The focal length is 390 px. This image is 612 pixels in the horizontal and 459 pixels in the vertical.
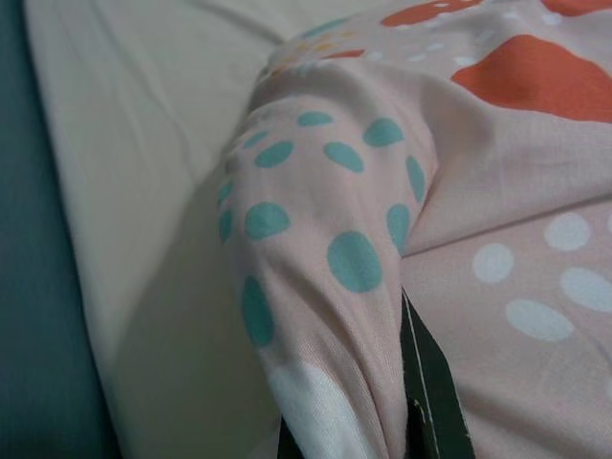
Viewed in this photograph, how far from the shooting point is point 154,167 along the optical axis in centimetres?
38.5

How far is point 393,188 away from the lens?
0.333 feet

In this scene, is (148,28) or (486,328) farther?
(148,28)

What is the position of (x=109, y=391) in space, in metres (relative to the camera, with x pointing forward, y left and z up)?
(0.280, 0.147, -0.118)

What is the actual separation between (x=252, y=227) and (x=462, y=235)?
0.065m

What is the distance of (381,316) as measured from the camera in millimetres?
72

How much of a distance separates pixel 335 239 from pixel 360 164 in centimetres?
3.2

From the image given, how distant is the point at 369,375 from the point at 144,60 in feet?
1.714

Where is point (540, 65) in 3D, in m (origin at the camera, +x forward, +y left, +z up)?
(0.135, -0.081, 0.058)

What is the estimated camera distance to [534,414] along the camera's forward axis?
83 millimetres

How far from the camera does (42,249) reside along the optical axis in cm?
32.8

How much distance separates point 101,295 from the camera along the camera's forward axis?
313 mm

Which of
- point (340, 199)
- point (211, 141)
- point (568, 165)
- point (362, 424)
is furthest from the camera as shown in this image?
point (211, 141)

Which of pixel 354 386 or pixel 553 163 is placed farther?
pixel 553 163

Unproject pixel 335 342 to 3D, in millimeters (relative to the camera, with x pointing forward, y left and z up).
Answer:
(67, -4, -20)

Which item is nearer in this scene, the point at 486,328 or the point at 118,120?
the point at 486,328

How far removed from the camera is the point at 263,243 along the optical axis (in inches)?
2.97

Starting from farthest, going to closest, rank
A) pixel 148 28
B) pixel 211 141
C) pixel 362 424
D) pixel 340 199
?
pixel 148 28
pixel 211 141
pixel 340 199
pixel 362 424

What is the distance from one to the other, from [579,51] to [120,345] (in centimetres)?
32.6

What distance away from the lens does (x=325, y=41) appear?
210 mm

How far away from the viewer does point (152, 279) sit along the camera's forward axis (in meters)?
0.321

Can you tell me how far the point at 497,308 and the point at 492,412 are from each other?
0.085 ft

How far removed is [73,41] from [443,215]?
1.856 feet
